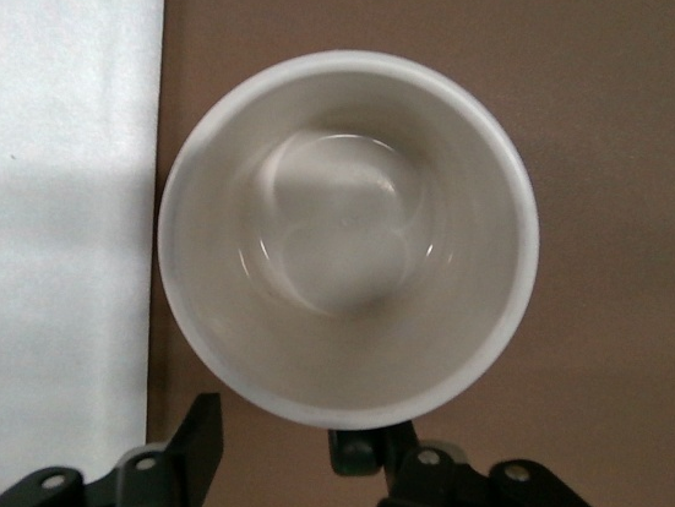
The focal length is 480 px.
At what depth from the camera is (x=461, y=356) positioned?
126mm

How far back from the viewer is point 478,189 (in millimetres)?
141

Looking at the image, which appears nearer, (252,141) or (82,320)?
(252,141)

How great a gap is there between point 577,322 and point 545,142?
0.262ft

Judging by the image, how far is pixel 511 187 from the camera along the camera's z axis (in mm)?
118

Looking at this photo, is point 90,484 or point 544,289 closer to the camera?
point 90,484

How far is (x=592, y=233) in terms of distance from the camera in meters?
0.203

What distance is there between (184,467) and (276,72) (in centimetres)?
10.4

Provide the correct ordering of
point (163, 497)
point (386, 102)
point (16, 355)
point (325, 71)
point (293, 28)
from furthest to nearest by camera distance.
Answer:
point (16, 355) → point (293, 28) → point (386, 102) → point (325, 71) → point (163, 497)

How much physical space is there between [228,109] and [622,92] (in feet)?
0.547

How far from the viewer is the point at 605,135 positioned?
0.197 meters

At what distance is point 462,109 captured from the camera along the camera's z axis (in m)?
0.118

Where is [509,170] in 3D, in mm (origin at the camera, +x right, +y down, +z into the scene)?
(42, -21, 117)

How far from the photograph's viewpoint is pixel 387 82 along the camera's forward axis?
123 mm

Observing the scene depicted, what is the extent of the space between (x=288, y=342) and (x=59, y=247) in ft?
0.387

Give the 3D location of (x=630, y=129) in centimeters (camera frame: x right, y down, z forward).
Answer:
(12.2, -5.2, 19.6)

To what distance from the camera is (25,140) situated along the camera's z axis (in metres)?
0.201

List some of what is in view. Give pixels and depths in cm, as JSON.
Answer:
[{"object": "black handle", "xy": [355, 450], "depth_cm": 15.1}]
